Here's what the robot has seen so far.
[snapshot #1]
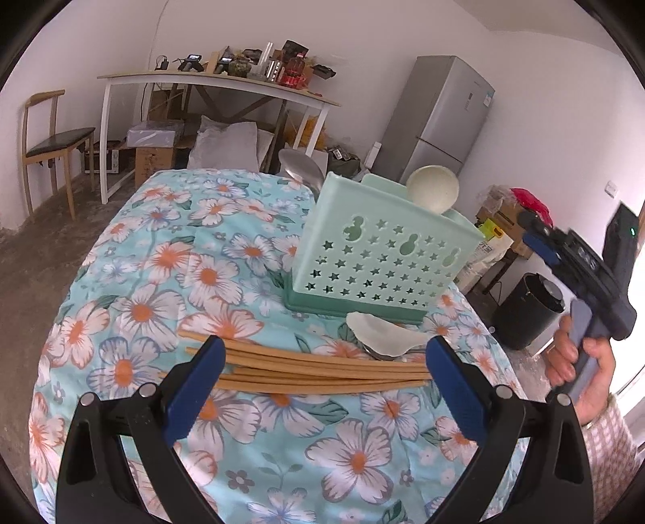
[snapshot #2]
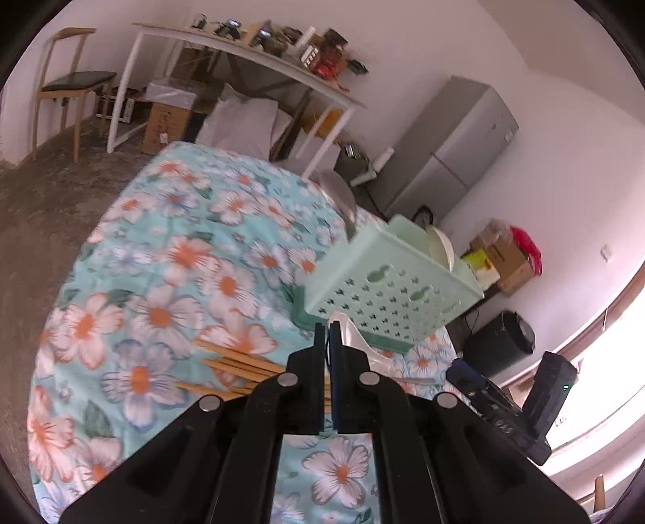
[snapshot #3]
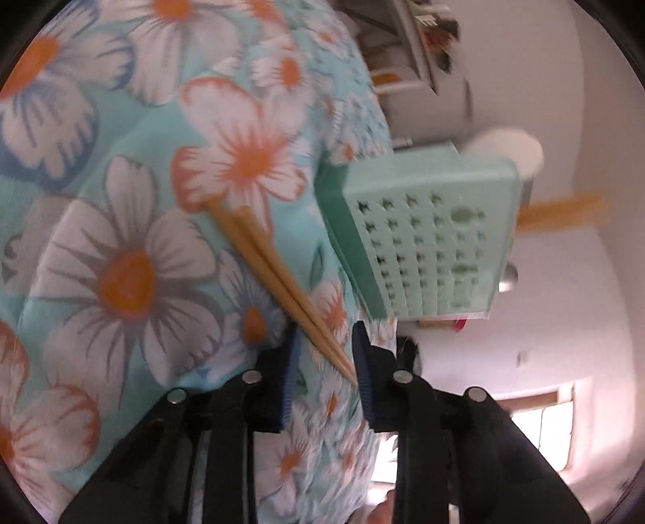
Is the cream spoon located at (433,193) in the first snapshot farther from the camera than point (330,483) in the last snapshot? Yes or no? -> yes
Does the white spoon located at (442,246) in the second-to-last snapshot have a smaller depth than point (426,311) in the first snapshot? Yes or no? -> yes
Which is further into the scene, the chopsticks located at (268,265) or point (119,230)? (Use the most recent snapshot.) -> the chopsticks located at (268,265)
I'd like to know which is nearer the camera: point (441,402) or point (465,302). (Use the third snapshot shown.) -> point (441,402)
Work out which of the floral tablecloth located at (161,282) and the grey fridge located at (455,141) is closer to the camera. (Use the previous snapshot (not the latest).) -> the floral tablecloth
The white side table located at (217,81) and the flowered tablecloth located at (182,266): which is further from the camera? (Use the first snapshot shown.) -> the white side table
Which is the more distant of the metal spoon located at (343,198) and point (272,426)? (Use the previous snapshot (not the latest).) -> the metal spoon located at (343,198)
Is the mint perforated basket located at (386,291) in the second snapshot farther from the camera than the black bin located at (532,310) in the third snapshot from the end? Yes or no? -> no
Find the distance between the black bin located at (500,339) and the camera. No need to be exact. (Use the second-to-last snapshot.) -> 45 inches
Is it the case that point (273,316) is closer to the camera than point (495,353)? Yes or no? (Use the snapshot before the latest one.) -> yes
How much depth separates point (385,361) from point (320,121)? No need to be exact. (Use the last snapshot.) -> 2 inches
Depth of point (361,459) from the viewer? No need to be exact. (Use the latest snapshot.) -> 8 inches
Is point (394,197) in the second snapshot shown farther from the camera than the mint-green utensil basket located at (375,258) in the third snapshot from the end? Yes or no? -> yes
